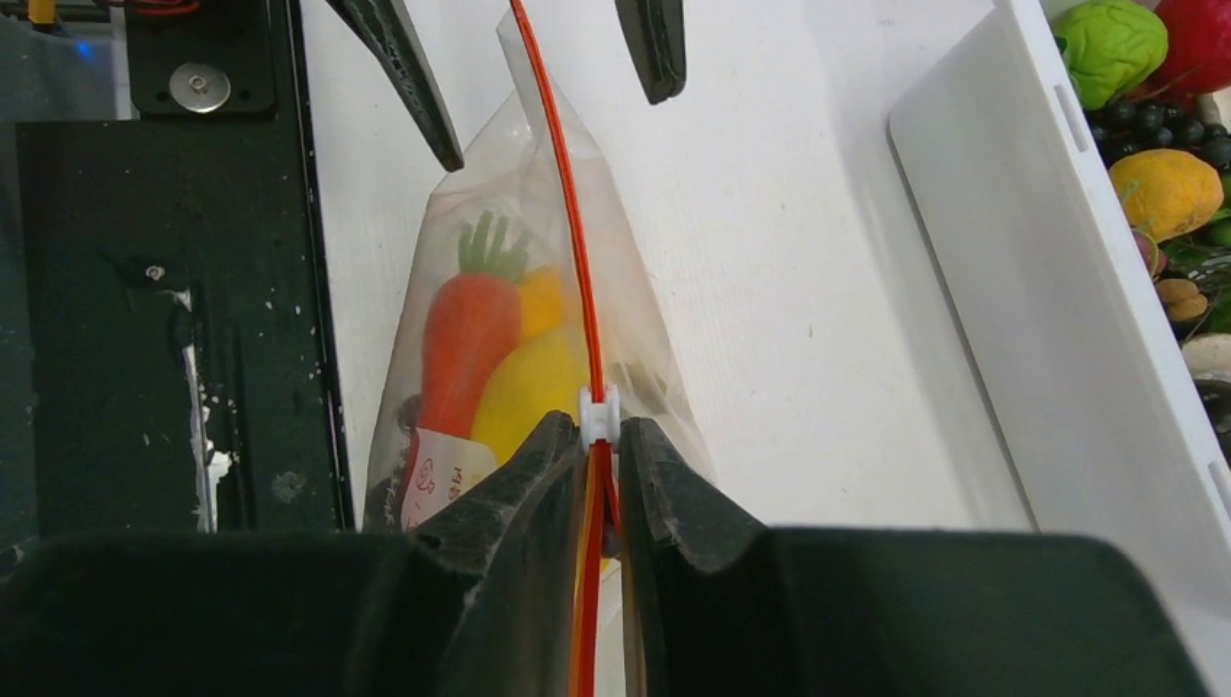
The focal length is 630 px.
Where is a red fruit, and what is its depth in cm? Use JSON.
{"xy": [1193, 71], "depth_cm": 42.0}
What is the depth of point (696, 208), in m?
0.426
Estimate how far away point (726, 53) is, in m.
0.454
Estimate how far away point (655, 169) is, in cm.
42.3
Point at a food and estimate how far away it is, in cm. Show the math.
Pixel: (1169, 188)
Endpoints: (1153, 149), (1187, 231)
Size in pixels = √((1187 − 1153)² + (231 − 149)²) = 89 px
True size ≈ 5.7 cm
Distance from the camera = focal length × true size ÷ size in pixels = 630 × 5.7 ÷ 89 = 40.3 cm
